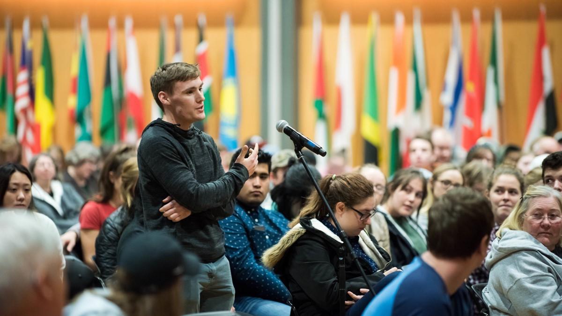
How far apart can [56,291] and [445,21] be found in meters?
13.4

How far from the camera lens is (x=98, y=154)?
42.6 ft

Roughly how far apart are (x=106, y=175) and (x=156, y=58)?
9.06 metres

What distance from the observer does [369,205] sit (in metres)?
5.59

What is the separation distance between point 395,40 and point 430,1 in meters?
0.80

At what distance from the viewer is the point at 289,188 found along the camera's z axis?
25.8 feet

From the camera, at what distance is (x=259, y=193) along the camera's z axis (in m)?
6.86

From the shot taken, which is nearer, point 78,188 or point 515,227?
point 515,227

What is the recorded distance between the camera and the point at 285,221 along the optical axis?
727 centimetres

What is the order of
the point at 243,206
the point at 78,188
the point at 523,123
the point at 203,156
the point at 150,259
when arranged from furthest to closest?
the point at 523,123
the point at 78,188
the point at 243,206
the point at 203,156
the point at 150,259

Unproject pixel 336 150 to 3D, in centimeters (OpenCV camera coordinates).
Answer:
(68, -9, 1484)

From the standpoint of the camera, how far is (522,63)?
15515mm

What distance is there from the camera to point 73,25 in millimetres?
16817

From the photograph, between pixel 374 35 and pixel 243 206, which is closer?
pixel 243 206

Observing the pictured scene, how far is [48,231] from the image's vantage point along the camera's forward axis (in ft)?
9.78

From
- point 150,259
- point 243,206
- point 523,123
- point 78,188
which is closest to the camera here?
point 150,259

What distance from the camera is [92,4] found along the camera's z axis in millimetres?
16803

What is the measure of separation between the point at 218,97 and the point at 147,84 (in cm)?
106

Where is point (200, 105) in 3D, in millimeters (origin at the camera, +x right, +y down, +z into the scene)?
(-342, -222, 5145)

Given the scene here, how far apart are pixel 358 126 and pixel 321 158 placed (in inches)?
35.0

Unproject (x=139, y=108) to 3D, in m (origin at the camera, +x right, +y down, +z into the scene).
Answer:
(-1.86, -0.65, 15.96)

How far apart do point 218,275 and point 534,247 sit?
1.41 metres

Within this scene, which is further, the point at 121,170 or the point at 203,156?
the point at 121,170
